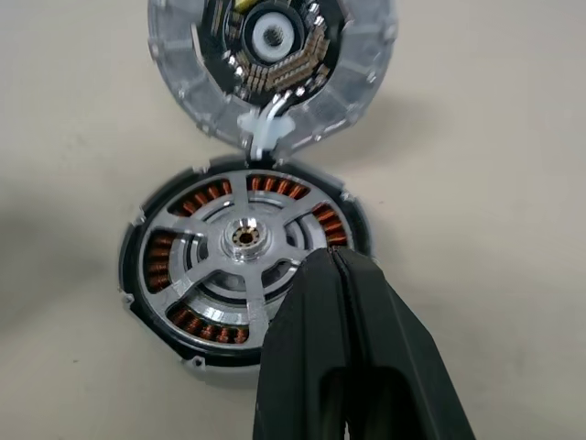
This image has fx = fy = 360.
The spoked rotor at [244, 247] is how far from the surface at [158, 331]?
=> Around 4.1 cm.
Can you measure the lid at [274, 65] to the surface at [181, 61]?
=> Around 3.7 cm.
distance camera the surface at [254, 203]
=> Around 15.2 cm.
At what distance from the camera does the surface at [181, 61] appear?
=> Around 14.4 cm.
Where along the depth axis is the lid at [274, 65], counting from the camera?
=> Around 14.9 cm.
Find the difference in distance from the camera, the surface at [309, 114] versus the surface at [144, 301].
=> Around 2.7 cm.
Distance of the spoked rotor at [244, 247] from the lens?
=> Around 13.5 cm.
